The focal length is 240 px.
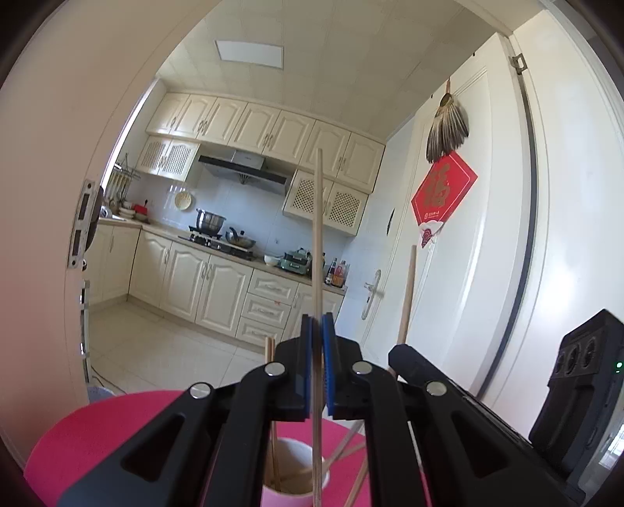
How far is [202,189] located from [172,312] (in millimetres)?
1346

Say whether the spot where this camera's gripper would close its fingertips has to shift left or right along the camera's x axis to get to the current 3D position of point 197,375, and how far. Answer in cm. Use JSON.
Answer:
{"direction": "left", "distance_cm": 79.2}

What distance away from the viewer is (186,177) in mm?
2126

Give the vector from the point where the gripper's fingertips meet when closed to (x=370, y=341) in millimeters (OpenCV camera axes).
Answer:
(243, 314, 846)

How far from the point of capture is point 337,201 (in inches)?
89.89

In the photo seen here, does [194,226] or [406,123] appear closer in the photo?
[406,123]

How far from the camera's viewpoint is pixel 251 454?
0.142ft

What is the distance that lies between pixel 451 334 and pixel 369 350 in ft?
1.635

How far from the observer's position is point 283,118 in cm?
207.0

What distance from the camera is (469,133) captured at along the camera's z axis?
0.605 meters

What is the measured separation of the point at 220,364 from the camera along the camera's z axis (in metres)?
1.613

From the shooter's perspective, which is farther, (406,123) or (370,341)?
(406,123)

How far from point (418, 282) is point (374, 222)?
1207 mm

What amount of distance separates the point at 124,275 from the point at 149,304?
382 mm

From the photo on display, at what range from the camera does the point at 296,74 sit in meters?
1.500

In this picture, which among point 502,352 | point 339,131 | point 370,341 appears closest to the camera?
point 502,352

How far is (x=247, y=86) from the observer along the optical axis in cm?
179.2

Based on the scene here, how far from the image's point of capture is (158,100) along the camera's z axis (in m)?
1.830

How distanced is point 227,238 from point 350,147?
1.488 m

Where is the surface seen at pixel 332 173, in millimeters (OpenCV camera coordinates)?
(175, -826, 2168)

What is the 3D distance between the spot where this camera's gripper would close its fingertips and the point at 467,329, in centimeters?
49.3

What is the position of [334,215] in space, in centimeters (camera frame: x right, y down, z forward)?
(19.8, -44.4, 229.3)

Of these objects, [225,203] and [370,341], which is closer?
[370,341]

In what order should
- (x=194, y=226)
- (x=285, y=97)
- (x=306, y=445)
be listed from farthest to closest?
(x=194, y=226)
(x=285, y=97)
(x=306, y=445)

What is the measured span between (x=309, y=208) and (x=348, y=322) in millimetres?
1126

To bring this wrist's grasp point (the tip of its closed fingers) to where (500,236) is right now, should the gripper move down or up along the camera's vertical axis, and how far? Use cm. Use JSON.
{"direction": "up", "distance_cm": 8.9}

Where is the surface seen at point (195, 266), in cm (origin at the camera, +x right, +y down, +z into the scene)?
(-104.3, 4.9, 194.6)
